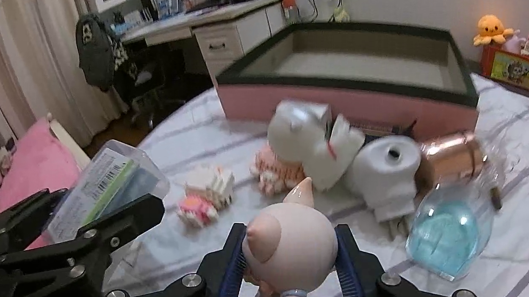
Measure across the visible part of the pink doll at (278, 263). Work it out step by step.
True size: about 3.5 cm
Edge pixels: (247, 266), (335, 259)
Size in the image = sqrt((335 - 247)^2 + (266 - 259)^2) = 88 px
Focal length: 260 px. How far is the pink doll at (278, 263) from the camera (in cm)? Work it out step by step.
Depth = focal length * true size / size in the image = 260 * 3.5 / 88 = 10.3 cm
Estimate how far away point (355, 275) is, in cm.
8.3
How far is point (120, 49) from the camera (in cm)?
146.6
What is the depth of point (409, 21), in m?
1.100
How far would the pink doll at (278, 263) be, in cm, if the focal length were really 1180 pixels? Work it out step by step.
Depth = focal length * true size / size in the image = 1180 * 3.5 / 88 = 46.9 cm
